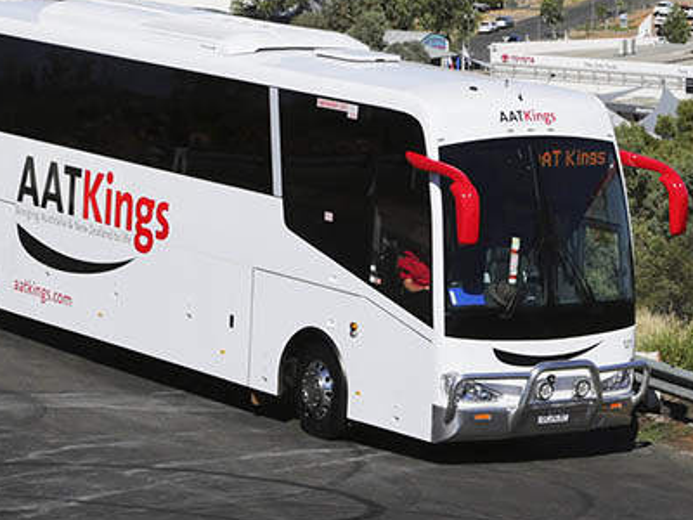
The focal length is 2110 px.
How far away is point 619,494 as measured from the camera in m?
12.5

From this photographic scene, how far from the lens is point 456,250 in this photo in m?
12.7

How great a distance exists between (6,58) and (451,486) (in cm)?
556

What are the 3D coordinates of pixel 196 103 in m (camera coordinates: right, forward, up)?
(-1.02, 14.56, 1.07)

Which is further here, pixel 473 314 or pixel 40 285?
pixel 40 285

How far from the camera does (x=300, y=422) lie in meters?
14.0

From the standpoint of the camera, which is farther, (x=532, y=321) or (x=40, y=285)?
(x=40, y=285)

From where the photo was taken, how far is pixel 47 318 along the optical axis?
52.6 feet

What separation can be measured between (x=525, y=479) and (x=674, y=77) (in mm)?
53315

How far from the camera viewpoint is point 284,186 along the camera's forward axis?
13.8 m

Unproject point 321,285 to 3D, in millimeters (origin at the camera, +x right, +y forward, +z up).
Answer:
(-154, 13511, -157)

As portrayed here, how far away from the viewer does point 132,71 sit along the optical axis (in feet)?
49.4

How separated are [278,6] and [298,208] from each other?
66.7 metres

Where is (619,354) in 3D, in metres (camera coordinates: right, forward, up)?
(1.72, 13.28, -0.60)

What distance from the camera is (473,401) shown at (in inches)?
506

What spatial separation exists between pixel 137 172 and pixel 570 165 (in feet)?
11.1

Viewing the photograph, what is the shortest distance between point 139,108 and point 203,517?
424cm

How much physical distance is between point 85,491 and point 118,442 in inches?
51.9

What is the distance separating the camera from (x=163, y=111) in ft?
48.7

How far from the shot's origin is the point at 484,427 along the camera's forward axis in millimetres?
12909

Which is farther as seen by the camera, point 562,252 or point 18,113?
point 18,113
